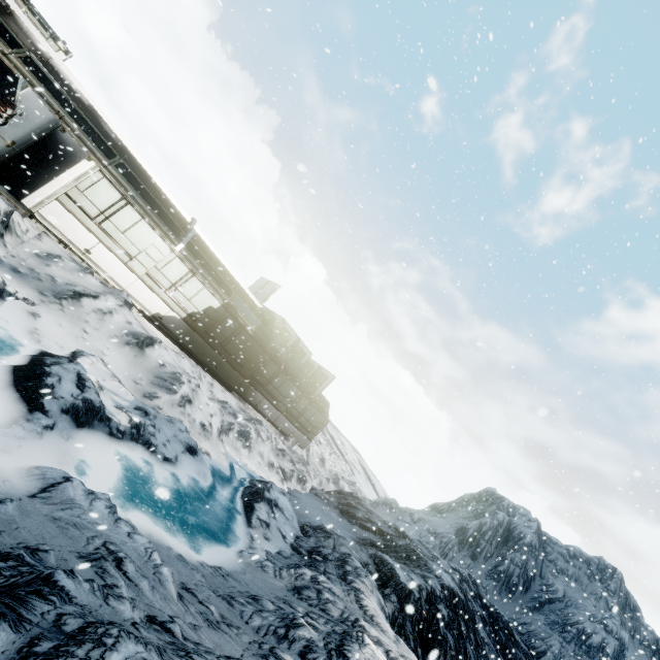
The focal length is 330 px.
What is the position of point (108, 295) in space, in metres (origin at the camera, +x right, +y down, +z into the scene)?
(-7.28, -1.14, 10.86)

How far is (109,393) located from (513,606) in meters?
30.3

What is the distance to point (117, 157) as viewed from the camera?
42.1ft

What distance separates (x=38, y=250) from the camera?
402 inches

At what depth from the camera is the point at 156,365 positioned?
1072 centimetres

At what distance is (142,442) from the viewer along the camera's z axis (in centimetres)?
717

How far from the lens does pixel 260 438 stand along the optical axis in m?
14.7

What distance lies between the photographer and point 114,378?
8.48m

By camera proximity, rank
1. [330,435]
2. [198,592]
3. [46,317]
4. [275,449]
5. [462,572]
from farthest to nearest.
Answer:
[330,435]
[462,572]
[275,449]
[46,317]
[198,592]

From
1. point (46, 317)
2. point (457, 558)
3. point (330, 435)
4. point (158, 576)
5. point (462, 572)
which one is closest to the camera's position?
point (158, 576)

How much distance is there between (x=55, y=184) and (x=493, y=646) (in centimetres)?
2694

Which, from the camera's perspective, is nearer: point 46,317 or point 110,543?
point 110,543

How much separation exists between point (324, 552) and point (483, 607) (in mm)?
15019

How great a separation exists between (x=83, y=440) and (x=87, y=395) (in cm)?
88

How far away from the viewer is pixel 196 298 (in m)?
15.1

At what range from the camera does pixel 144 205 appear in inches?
528

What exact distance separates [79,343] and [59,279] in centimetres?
236

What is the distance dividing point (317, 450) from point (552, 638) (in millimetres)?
19370

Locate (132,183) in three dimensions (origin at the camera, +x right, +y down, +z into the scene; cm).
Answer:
(-1016, -756, 1698)

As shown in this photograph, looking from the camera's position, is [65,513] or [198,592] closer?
[65,513]

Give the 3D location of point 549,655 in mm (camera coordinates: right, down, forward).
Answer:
(12939, 19210, 19484)

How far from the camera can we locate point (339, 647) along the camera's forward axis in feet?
14.1

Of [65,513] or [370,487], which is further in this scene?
[370,487]
